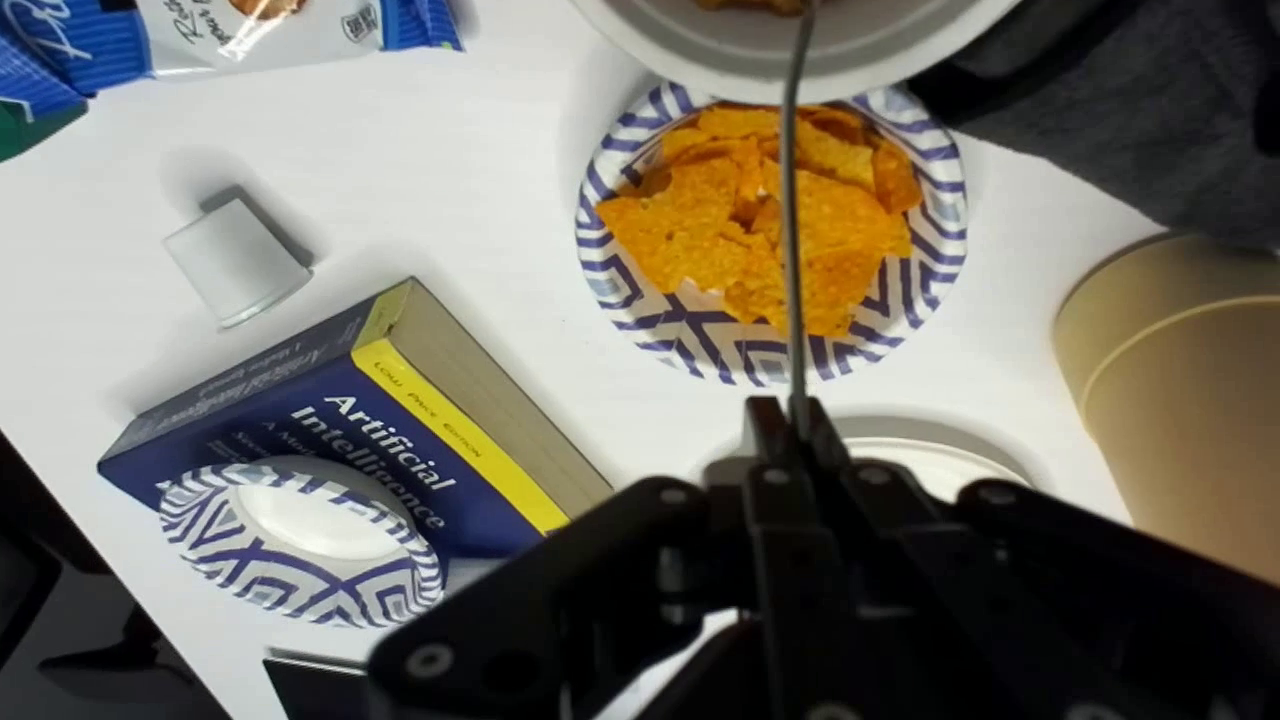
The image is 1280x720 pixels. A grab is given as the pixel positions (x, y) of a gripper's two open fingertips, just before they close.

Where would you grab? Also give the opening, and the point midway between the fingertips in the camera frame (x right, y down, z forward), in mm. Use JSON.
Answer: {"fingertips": [[148, 203], [341, 301]], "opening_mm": 89, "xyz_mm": [-182, -50, 338]}

